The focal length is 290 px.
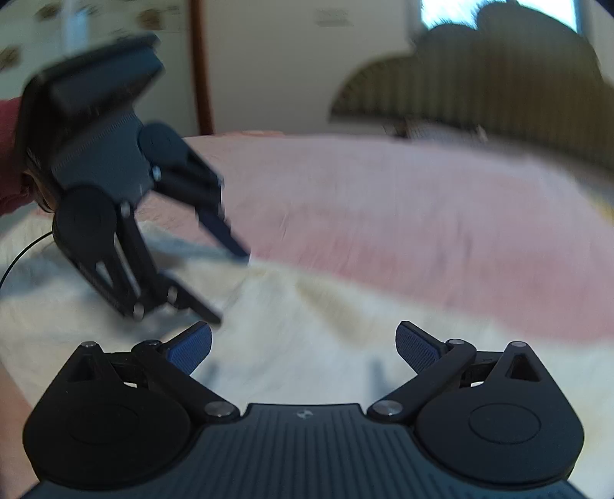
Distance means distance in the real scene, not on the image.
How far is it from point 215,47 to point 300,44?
1.802 feet

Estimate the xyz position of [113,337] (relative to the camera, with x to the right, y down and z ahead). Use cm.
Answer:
(-16.3, 6.4, 19.2)

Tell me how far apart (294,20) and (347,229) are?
1.493 m

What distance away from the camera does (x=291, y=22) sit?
113.7 cm

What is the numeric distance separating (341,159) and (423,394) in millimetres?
539

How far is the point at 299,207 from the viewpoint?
14.87 inches

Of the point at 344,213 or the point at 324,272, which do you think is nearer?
the point at 324,272

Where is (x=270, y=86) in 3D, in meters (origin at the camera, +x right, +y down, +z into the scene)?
(-0.216, -0.991, 1.394)

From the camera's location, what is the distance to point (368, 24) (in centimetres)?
104.6

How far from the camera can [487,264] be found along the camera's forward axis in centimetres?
26.3

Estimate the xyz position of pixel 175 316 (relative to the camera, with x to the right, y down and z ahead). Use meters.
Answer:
(-0.109, 0.046, 0.214)

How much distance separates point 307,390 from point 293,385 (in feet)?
0.033

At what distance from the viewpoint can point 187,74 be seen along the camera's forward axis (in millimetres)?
1358

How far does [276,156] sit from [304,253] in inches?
14.55

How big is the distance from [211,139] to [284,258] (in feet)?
2.046

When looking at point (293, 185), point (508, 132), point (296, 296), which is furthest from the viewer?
point (508, 132)

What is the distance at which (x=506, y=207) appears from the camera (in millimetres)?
375

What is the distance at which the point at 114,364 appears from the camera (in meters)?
0.074

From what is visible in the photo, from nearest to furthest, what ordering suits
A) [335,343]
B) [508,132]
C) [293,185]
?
[335,343]
[293,185]
[508,132]

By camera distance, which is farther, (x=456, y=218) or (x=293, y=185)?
(x=293, y=185)

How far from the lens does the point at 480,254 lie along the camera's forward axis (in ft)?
0.910

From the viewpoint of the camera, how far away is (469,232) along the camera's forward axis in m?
0.316

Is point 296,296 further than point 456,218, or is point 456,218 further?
point 456,218
